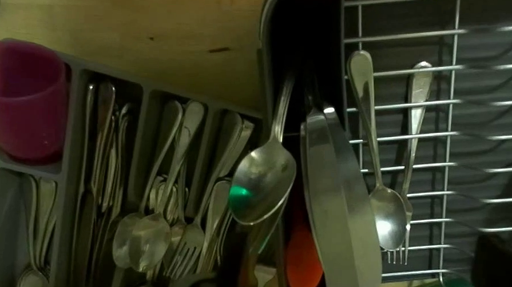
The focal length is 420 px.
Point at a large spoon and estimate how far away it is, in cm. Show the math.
Position in the image: (387, 202)
Opposite edges: (354, 52), (398, 248)
Size in the image = sqrt((398 - 354)^2 + (248 - 52)^2) = 201 px
Actual size: about 19.3 cm
Depth = focal length * actual size / size in the image = 420 * 19.3 / 201 = 40.3 cm
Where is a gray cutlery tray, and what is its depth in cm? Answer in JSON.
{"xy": [148, 95], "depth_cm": 39.0}
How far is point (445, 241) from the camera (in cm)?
44.9
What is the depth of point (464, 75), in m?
0.386
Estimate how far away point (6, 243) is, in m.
0.456
